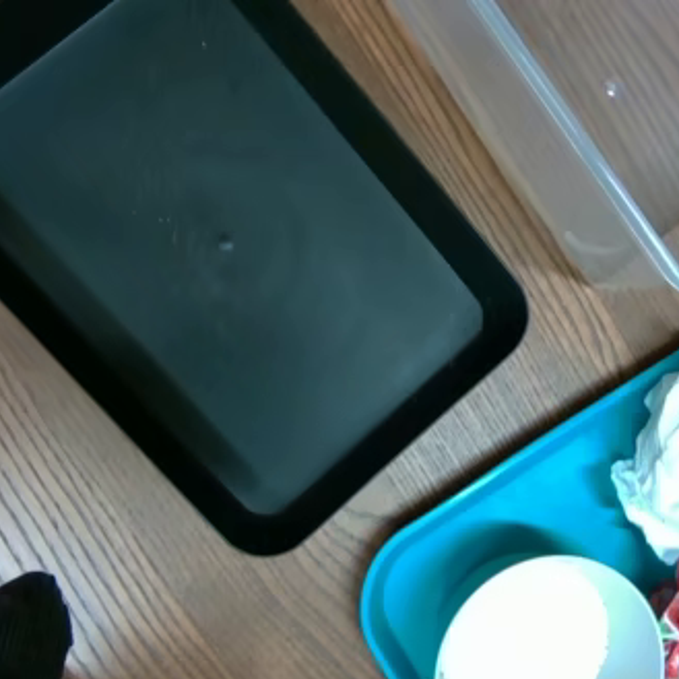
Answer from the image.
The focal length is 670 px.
| required lateral move for the black tray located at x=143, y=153 | Left |
| the black tray forward distance from tips along the gripper's axis | 0.280 meters |
| Wrist camera up/down from the gripper axis toward the black tray | Up |
